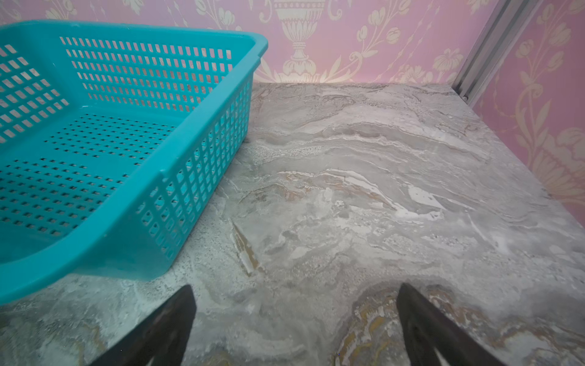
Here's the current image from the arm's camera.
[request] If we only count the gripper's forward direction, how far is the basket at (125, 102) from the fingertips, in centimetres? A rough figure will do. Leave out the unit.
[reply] 27
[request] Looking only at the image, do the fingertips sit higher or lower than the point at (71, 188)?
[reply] lower
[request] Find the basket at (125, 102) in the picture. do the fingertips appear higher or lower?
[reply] lower
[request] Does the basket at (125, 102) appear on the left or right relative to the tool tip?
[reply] left
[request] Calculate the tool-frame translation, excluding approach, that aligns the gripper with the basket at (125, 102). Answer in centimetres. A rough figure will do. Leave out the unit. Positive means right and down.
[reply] -26, -5
